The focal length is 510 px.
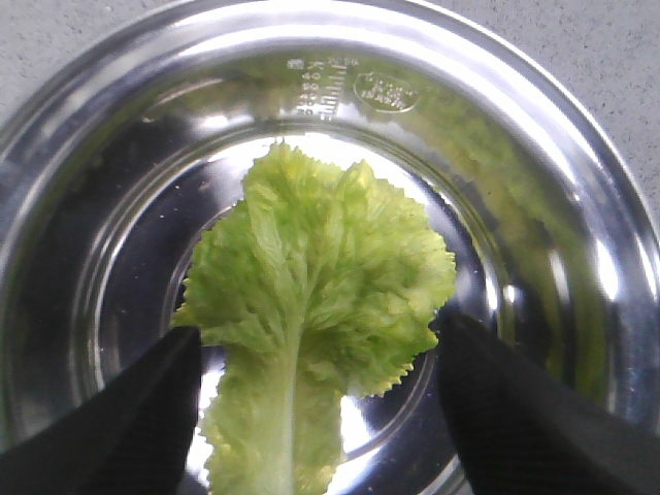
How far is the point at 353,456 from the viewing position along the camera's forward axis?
0.22 meters

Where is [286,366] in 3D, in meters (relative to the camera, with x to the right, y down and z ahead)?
(-0.009, 0.039, 0.141)

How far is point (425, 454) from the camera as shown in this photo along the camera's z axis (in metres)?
0.21

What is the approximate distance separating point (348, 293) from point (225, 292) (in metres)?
0.04

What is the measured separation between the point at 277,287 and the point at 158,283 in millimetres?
90

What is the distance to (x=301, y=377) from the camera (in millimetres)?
141

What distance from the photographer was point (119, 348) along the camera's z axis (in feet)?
0.68

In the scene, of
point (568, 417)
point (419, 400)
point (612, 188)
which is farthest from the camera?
point (419, 400)

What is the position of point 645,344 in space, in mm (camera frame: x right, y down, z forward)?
(103, 37, 163)

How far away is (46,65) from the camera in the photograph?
0.874ft

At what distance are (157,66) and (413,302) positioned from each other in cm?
11.9

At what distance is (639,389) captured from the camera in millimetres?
166

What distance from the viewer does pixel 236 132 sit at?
9.14 inches

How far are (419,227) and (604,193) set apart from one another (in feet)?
0.24

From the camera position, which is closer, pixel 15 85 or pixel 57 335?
pixel 57 335

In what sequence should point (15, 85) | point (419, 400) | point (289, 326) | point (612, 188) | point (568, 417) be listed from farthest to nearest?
point (15, 85)
point (419, 400)
point (612, 188)
point (289, 326)
point (568, 417)

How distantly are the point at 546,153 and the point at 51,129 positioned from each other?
0.547 feet

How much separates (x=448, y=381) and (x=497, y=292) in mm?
123

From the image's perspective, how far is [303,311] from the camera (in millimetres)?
142

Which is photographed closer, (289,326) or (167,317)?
(289,326)

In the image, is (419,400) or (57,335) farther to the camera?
(419,400)

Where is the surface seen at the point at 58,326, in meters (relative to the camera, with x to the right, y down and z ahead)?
(-0.097, 0.038, 0.193)

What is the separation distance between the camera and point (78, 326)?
7.86 inches
